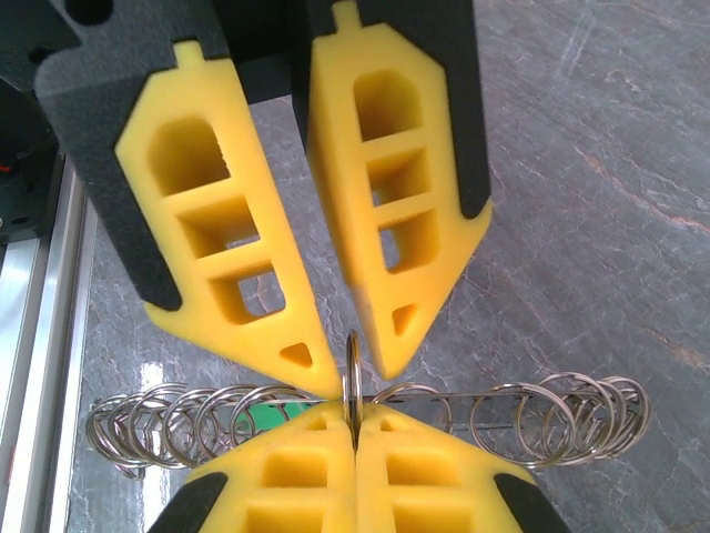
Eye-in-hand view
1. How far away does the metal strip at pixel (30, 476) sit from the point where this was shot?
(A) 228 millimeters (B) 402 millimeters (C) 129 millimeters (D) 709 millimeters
A
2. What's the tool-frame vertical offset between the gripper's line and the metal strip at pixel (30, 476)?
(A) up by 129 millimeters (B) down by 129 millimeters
B
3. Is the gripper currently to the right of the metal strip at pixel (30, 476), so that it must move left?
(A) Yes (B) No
A
